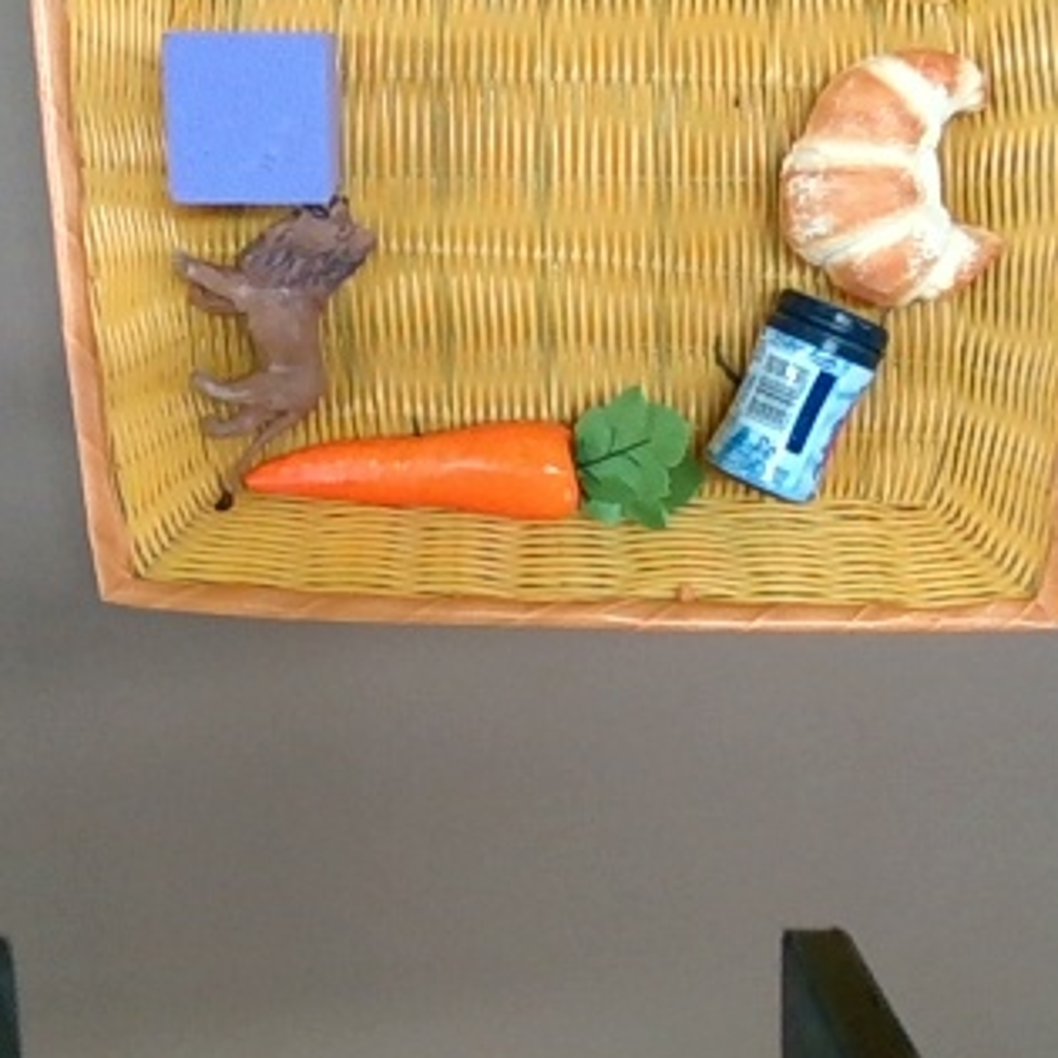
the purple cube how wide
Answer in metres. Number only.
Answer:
0.062
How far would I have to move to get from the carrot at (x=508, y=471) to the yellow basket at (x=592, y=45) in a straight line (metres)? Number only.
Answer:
0.175
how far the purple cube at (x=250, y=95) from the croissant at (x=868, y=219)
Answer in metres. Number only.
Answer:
0.235
